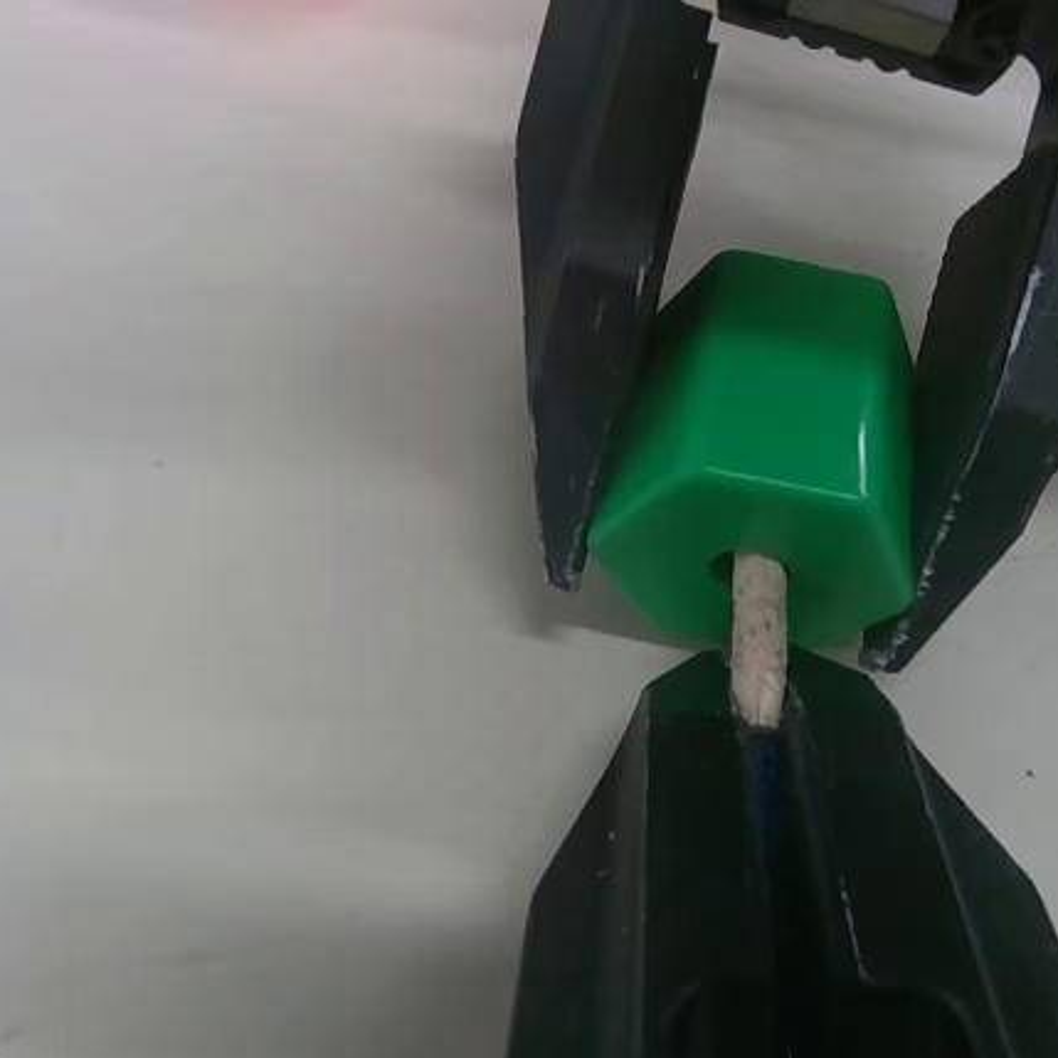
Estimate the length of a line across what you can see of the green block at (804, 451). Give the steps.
Actual size ≈ 2.6 cm
Edge pixels: (625, 438), (908, 459)
Size in the image = √((908 - 625)² + (459 - 438)²) = 284 px
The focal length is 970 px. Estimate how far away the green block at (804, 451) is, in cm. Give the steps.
Distance from the camera = focal length × actual size / size in the image = 970 × 2.6 / 284 = 8.9 cm
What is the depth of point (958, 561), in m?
0.09
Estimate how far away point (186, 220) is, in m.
0.13
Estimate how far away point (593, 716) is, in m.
0.10
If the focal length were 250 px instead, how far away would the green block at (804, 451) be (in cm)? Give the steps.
Distance from the camera = focal length × actual size / size in the image = 250 × 2.6 / 284 = 2.3 cm
